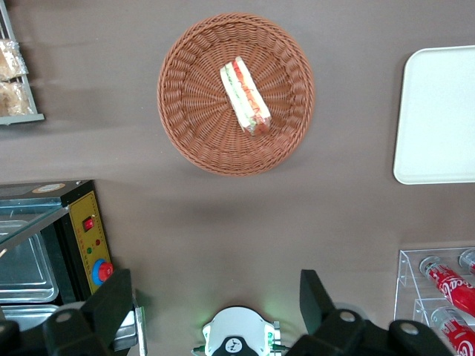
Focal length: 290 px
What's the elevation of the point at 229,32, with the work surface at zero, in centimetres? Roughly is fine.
Its height is 3 centimetres.
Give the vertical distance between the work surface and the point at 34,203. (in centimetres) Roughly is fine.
It's 13 centimetres up.
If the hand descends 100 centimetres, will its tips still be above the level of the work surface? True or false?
false
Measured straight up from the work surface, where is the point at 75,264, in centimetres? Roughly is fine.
Its height is 12 centimetres.
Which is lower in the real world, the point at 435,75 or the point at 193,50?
The point at 435,75 is lower.
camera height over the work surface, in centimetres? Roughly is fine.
The camera is at 61 centimetres.
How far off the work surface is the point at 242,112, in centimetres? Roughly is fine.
It's 11 centimetres up.
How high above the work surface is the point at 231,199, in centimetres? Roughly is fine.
It's 0 centimetres up.
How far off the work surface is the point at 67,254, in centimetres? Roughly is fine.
It's 13 centimetres up.
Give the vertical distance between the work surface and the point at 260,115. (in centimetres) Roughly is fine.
It's 12 centimetres up.
